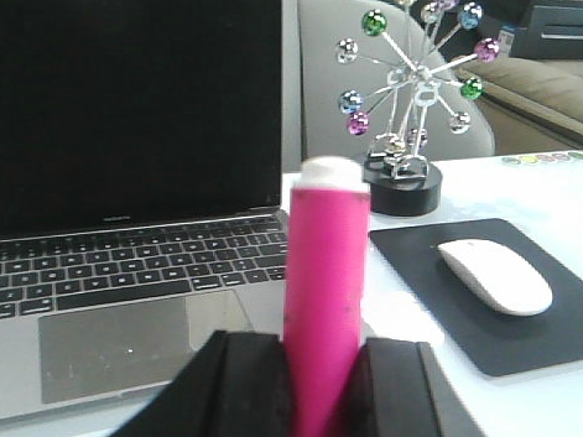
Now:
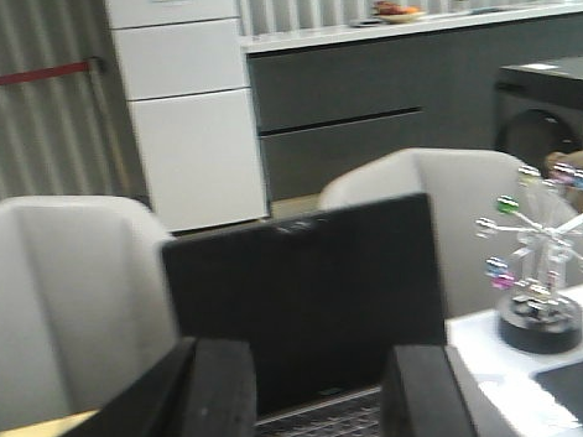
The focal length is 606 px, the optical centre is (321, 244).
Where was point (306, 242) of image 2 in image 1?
[96, 4]
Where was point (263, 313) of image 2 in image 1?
[25, 94]
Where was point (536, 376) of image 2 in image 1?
[370, 234]
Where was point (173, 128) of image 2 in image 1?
out of view
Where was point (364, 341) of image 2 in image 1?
[170, 161]
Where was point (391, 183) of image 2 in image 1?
hidden
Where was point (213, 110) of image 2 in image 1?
out of view
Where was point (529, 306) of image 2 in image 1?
[383, 162]
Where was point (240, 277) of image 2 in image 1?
out of view
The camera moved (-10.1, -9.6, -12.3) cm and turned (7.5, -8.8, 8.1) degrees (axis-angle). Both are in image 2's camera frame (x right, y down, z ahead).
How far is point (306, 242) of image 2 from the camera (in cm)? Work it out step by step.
Same point in image 1: (96, 4)
Lens distortion: small
Without the rotation = (96, 4) rotated by (-7.5, 8.8, -8.1) degrees = (180, 125)
Disparity in x = 180 - 306 = -126 px
Pixels from centre = 180 - 321 = -141 px
Depth = (focal length * move right - pixels from centre * move ahead) / disparity = (606 * (-10.1) - (-141) * (-12.3)) / (-126) = (-6120.6 - 1734.3) / (-126) = -7854.9 / (-126) = 62.3 cm
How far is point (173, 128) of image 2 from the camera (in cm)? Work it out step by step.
Same point in image 1: out of view, so can't triangulate
Depth by eye ~ 306.2 cm
